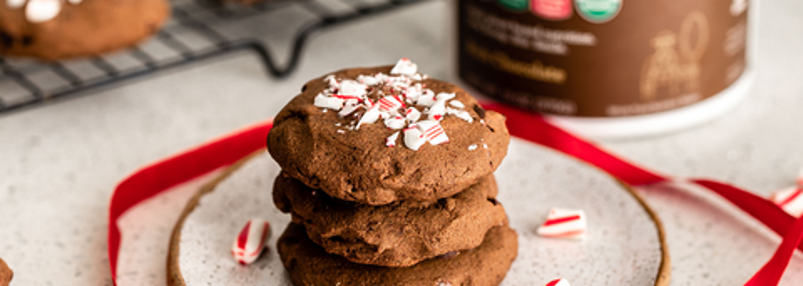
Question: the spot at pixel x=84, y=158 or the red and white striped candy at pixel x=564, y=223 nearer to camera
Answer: the red and white striped candy at pixel x=564, y=223

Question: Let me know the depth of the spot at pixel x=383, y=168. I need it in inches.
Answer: around 11.7 inches

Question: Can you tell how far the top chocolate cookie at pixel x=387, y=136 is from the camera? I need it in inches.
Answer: around 12.0 inches

